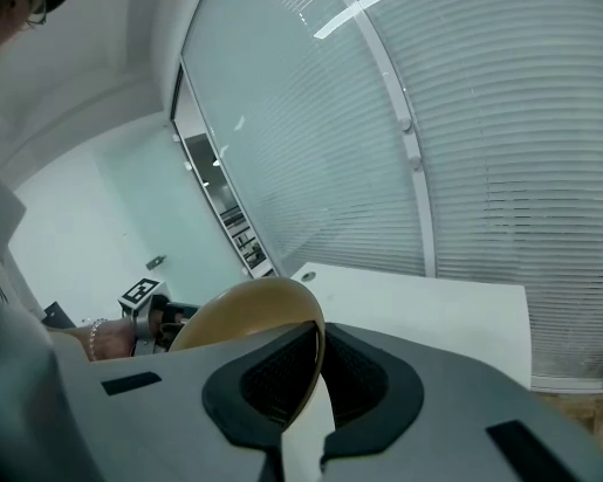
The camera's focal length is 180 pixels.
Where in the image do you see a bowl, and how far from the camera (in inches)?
column 251, row 312, 5.6 inches
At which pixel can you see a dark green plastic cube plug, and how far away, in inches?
This photo doesn't show any dark green plastic cube plug.
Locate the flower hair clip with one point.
I can't answer that: there isn't a flower hair clip in the photo.
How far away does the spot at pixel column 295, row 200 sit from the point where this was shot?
It's roughly 30.5 inches from the lens.
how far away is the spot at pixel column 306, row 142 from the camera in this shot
Roughly 22.6 inches.
